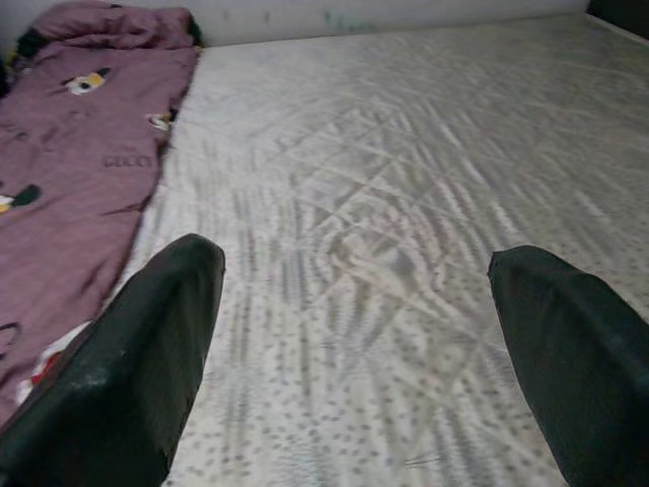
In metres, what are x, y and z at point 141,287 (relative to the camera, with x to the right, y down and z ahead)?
(-0.032, 0.008, 0.072)

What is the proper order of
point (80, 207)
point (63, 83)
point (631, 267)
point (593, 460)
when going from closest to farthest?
1. point (593, 460)
2. point (631, 267)
3. point (80, 207)
4. point (63, 83)

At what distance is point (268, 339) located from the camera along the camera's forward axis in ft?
1.620

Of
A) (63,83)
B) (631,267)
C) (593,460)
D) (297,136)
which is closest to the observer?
(593,460)

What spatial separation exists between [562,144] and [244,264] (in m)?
0.631

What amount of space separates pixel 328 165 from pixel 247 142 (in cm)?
18.5

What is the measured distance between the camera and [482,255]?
22.72 inches

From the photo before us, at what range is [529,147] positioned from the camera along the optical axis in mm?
775

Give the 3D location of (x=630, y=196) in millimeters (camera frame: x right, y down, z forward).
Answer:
(487, -70, 660)

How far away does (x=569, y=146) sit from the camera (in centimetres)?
77.4

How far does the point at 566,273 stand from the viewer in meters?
0.080

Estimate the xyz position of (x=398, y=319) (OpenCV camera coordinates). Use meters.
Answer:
(0.089, 0.097, 0.507)

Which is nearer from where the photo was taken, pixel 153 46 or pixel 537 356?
pixel 537 356

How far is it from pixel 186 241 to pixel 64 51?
132.9 cm

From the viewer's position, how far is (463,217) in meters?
0.636

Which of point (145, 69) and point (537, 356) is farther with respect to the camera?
point (145, 69)

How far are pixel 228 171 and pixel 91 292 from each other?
316mm

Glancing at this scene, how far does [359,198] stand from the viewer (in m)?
0.680

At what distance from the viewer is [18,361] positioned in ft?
1.505

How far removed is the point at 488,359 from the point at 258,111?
27.80 inches

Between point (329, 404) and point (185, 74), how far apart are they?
91.9 cm

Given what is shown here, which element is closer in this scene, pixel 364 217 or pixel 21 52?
pixel 364 217

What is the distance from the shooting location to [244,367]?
46.8 cm
